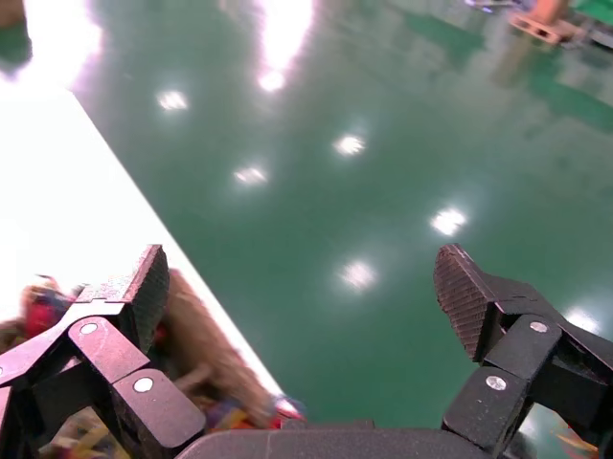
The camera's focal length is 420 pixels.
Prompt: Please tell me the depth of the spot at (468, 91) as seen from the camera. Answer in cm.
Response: 351.6

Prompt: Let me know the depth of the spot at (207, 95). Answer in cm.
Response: 241.0

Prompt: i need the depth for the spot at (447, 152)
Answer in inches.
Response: 106.2

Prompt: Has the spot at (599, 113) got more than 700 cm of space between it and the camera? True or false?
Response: False

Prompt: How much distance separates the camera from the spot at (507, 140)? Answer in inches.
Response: 120.4

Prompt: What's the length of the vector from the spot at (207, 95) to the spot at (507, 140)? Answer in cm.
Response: 209.5

